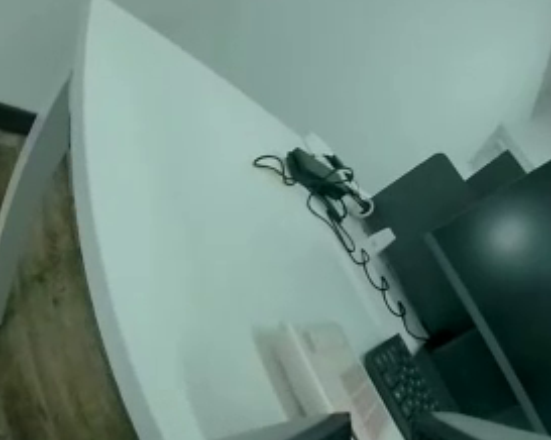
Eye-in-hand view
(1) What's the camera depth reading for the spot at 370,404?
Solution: 242 mm
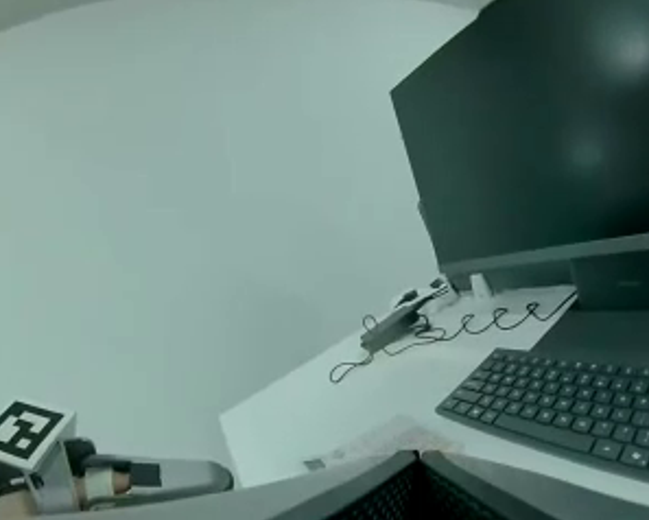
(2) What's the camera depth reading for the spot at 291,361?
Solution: 1283 mm
